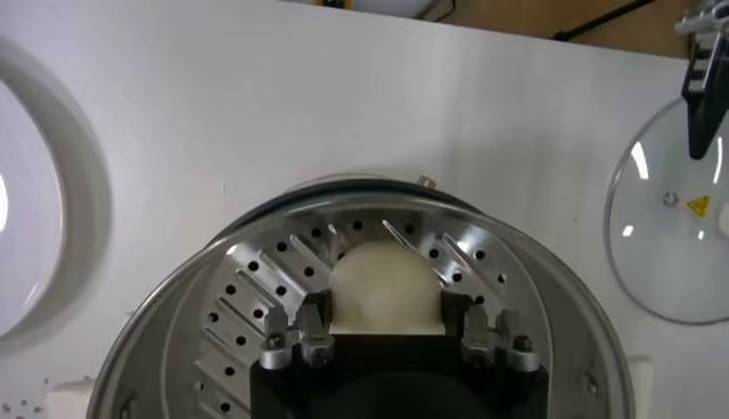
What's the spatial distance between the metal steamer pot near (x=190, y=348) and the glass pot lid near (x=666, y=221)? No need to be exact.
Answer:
About 52 centimeters, straight-line.
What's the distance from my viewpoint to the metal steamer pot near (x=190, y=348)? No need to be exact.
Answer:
About 26 centimeters from the camera.
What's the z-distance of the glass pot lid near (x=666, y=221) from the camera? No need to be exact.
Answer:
It's about 44 centimeters away.
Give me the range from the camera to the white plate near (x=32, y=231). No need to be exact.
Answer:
Roughly 36 centimeters from the viewpoint.
